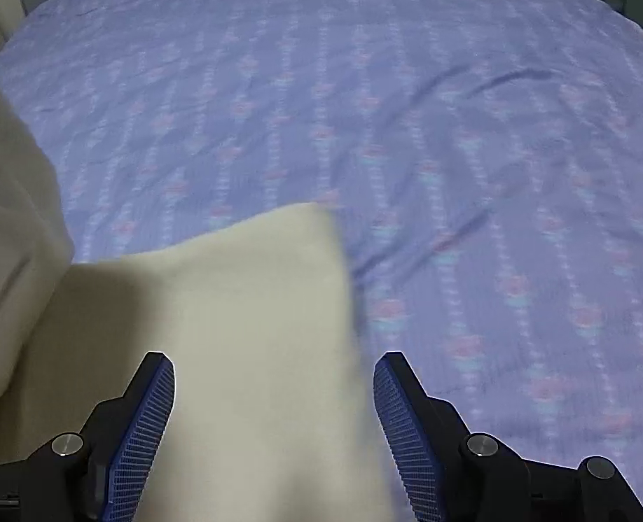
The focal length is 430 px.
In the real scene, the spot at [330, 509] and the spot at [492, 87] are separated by 43.7 cm, point to point.
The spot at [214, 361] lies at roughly 29.9 cm from the camera.
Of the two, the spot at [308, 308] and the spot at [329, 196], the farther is the spot at [329, 196].
